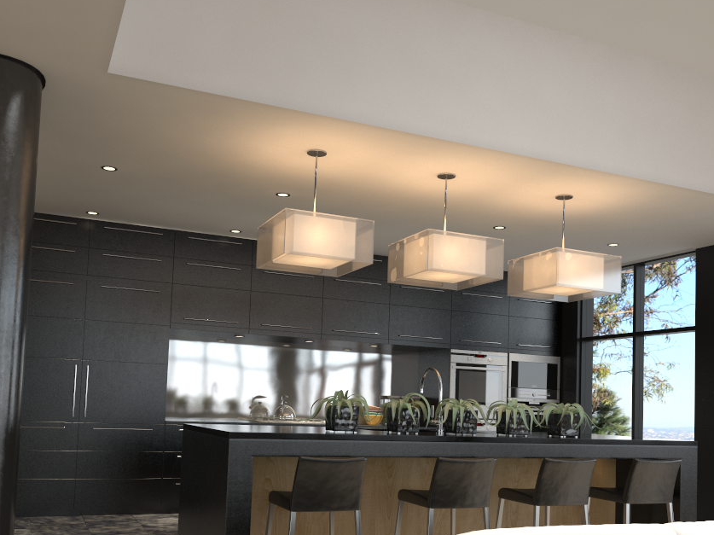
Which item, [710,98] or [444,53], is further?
[710,98]

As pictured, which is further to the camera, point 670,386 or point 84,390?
point 670,386

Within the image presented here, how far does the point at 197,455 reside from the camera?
4212 millimetres

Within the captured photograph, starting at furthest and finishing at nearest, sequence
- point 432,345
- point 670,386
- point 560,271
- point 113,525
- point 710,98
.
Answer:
point 432,345 > point 670,386 > point 113,525 > point 710,98 > point 560,271

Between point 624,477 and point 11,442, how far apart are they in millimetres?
3957

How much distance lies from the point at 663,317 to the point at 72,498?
18.4 feet

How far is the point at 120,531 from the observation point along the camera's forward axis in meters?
5.43

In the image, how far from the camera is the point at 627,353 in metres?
7.55

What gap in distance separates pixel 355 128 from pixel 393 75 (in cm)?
36

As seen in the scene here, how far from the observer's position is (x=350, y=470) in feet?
12.2

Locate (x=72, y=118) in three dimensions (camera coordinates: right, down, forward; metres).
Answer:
(-1.56, -0.81, 4.25)

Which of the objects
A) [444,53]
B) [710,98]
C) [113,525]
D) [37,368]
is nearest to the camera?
[444,53]

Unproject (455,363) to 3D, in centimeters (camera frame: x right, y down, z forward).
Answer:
(103, 100, 776)

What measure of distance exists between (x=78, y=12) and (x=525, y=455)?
3.16m

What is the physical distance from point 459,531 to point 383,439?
119cm

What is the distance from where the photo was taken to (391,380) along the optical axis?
26.9 feet

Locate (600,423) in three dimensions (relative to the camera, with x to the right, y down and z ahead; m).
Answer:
(2.55, 1.63, 7.75)

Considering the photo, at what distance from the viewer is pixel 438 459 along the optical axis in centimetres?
392

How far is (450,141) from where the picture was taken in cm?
440

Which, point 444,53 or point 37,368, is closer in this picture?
point 444,53

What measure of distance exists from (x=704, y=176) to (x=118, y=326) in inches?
185

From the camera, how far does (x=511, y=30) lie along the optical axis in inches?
185

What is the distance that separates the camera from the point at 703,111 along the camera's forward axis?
526 centimetres
